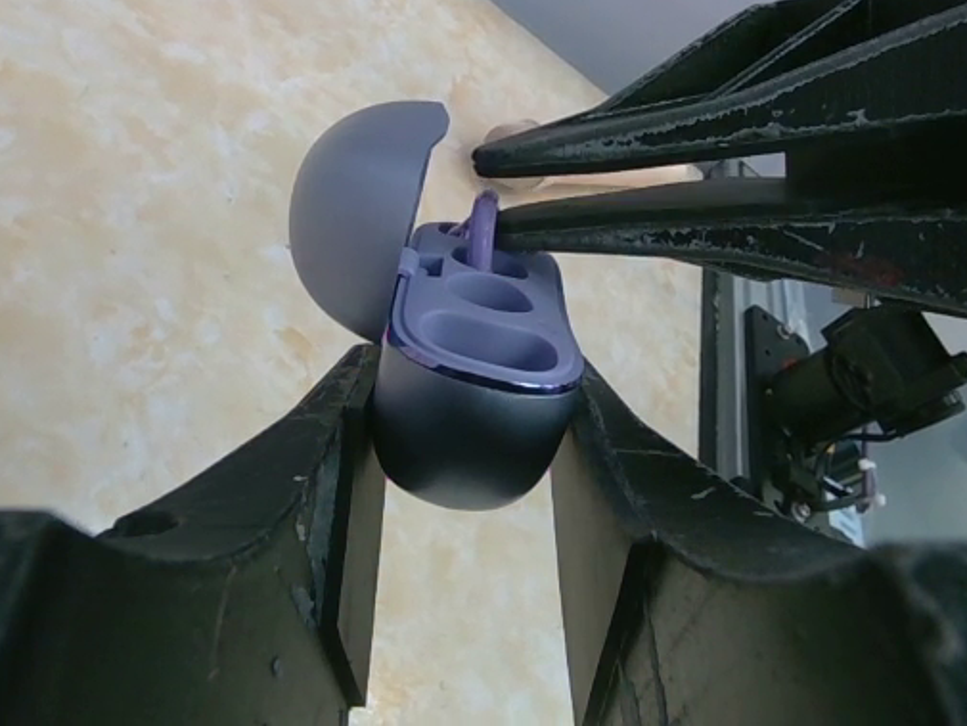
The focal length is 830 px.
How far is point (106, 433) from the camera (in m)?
0.33
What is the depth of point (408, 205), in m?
0.13
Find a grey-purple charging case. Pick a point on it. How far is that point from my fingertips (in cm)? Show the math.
Where the fingertips would meet: pixel (465, 374), depth ~ 14.9 cm
Grey-purple charging case: pixel (483, 363), depth ~ 10.7 cm
Ahead = object depth - fingertip depth = 10.7 - 14.9 = -4.2 cm
Right of the fingertips ~ 0.2 cm
Down from the fingertips ~ -0.7 cm
Distance = sqrt(ahead**2 + right**2 + down**2) = sqrt((-4.2)**2 + 0.2**2 + (-0.7)**2) = 4.3 cm
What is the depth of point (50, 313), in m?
0.35
